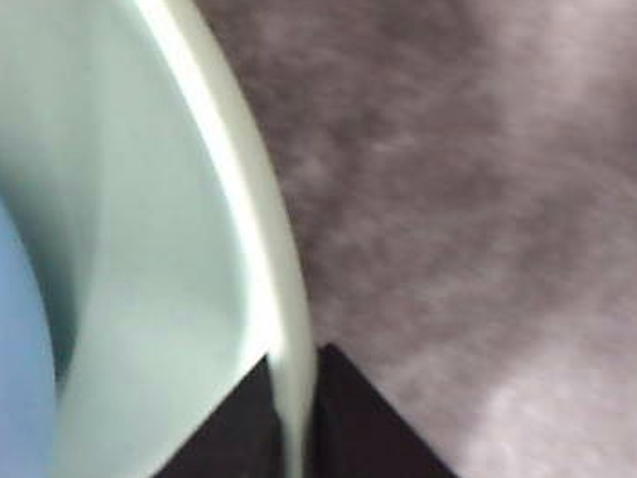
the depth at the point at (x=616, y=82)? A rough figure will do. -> 0.12 metres.
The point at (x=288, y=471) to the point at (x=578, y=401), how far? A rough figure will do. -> 0.05 metres.
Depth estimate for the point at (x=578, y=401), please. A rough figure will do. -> 0.13 metres.
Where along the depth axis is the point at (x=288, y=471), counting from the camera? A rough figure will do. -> 0.11 metres.
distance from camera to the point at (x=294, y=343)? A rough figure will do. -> 0.11 metres.
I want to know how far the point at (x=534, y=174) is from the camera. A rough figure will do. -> 0.12 metres.
